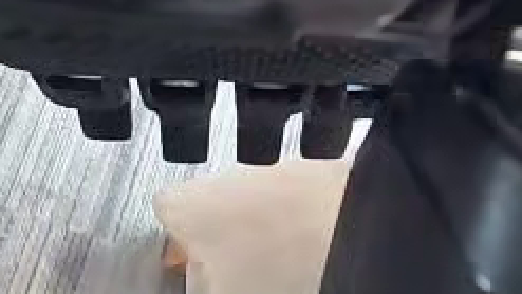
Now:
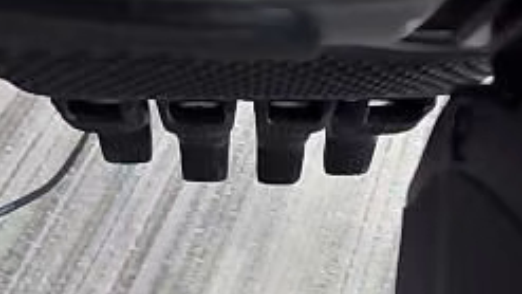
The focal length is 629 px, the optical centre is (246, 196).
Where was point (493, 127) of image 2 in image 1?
on the gripper
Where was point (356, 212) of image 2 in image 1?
out of view
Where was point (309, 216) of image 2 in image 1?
out of view
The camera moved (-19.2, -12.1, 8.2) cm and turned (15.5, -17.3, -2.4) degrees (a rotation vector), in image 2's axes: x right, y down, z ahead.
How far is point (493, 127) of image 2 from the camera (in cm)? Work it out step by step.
Same point in image 1: it moves with the camera, so can't triangulate
Depth ≈ 5.5 cm
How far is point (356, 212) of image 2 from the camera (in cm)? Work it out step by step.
Same point in image 1: out of view, so can't triangulate
Depth ≈ 64.7 cm
